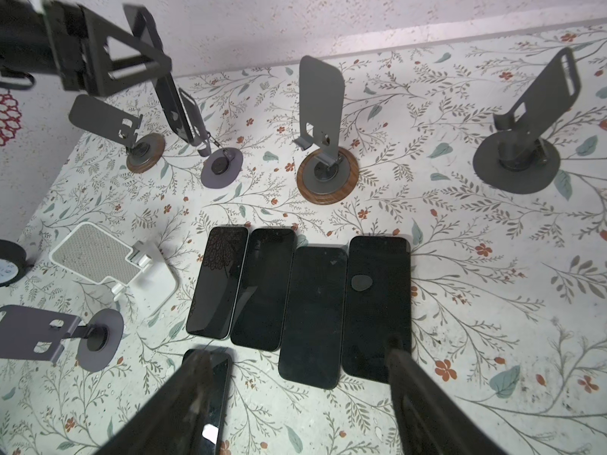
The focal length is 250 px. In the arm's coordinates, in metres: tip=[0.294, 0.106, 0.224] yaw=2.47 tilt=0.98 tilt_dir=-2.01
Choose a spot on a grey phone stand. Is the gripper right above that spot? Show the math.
Grey phone stand: at (28, 334)
Going straight down, the gripper lands at: (359, 361)
Error right in the picture: about -0.395 m
Error up in the picture: about 0.030 m
Picture right, in the arm's axes = (cos(yaw), sin(yaw)) = (cos(2.47), sin(2.47)) = (-0.783, 0.622)
Picture up, in the arm's axes = (-sin(yaw), cos(yaw)) = (-0.622, -0.783)
Move = error right * picture right + error up * picture up = -0.395 * (-0.783, 0.622) + 0.030 * (-0.622, -0.783) = (0.291, -0.269) m
New position = tip + move = (0.294, 0.106) + (0.291, -0.269) = (0.585, -0.163) m
Length of the move = sqrt(0.291^2 + (-0.269)^2) = 0.396 m
Lined up (within 0.02 m)? 0.396 >= 0.02, so no
